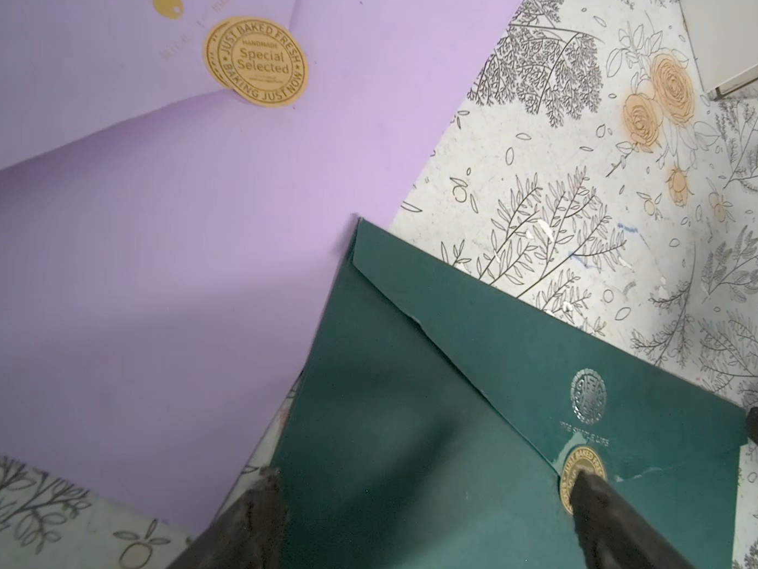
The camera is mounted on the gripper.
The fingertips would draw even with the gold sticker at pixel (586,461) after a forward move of 38 millimetres.
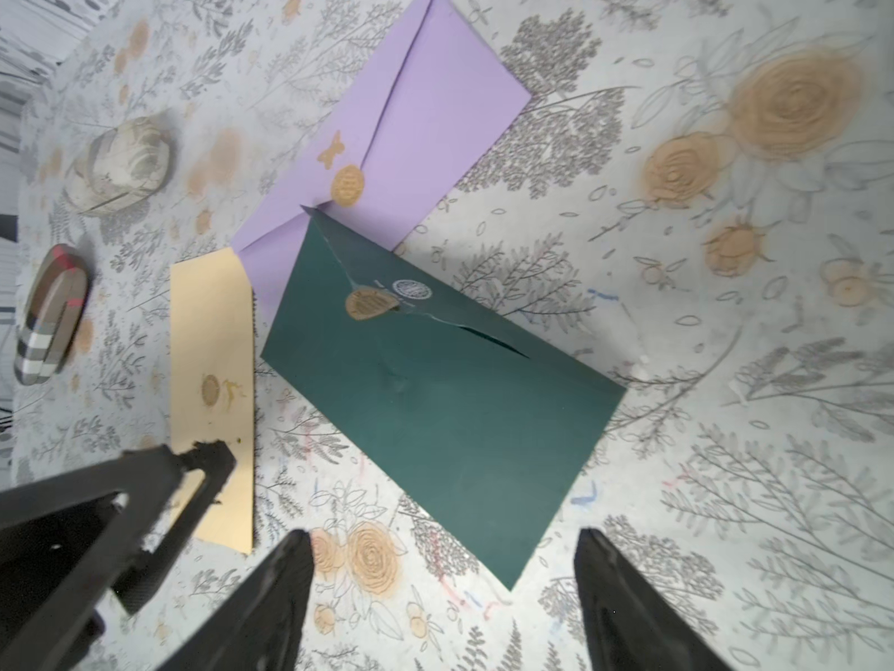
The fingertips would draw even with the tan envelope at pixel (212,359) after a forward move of 204 millimetres.
